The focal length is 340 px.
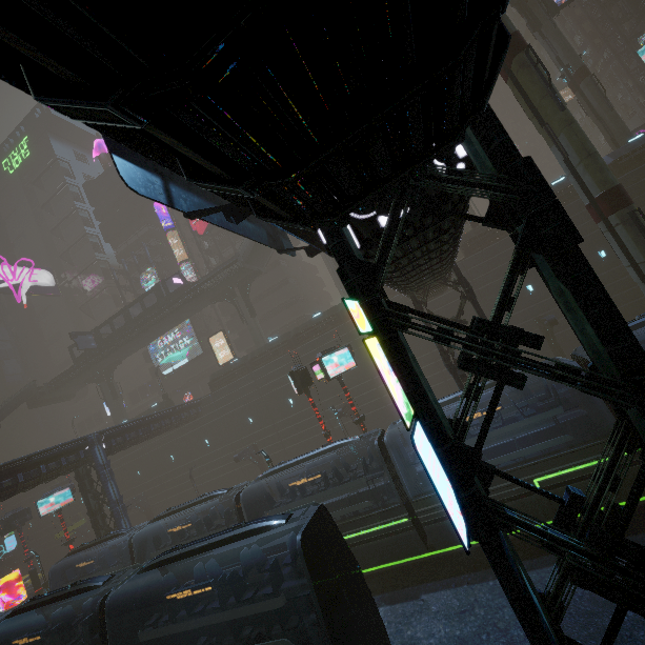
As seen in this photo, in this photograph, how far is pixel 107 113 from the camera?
2017 mm

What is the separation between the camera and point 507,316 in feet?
17.9

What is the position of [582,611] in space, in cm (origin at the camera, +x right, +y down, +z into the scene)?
(758, 843, 983)

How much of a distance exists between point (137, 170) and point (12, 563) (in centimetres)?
7321

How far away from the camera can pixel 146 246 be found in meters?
54.4

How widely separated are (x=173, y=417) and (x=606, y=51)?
78928mm

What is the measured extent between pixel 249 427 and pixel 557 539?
35.8 meters

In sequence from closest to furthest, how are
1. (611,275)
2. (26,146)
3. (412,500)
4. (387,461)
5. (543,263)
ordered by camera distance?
(543,263), (412,500), (387,461), (611,275), (26,146)

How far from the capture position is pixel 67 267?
68.3 meters

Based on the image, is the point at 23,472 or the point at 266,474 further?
the point at 23,472

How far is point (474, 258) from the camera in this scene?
29157 mm

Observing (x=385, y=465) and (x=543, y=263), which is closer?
(x=543, y=263)

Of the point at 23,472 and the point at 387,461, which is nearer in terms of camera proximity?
the point at 387,461

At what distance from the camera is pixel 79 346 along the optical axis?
4283 cm

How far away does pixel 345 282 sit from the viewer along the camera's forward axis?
16.9 feet

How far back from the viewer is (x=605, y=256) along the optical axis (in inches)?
1031

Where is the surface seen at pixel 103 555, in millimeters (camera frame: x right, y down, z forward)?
(-13784, 14668, 21246)

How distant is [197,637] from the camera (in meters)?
12.1

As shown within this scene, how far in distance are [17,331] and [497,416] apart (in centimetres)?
9555

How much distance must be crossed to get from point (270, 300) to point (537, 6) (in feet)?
133

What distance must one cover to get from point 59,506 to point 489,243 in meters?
44.4

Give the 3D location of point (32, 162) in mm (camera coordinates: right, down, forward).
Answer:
(-61660, -33983, 71471)

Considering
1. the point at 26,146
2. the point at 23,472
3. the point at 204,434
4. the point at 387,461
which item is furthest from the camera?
the point at 26,146
